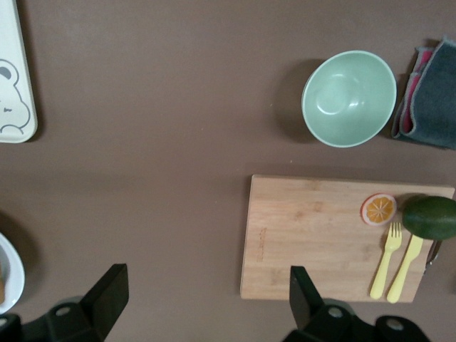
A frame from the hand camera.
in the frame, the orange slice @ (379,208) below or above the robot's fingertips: above
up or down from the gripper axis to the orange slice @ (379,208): down
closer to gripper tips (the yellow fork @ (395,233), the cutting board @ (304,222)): cutting board
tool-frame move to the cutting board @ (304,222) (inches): 5.3 right, 2.2 down and 11.0 forward
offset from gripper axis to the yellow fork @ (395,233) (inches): 11.3 right and 2.9 down
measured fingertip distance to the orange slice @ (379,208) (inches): 14.7
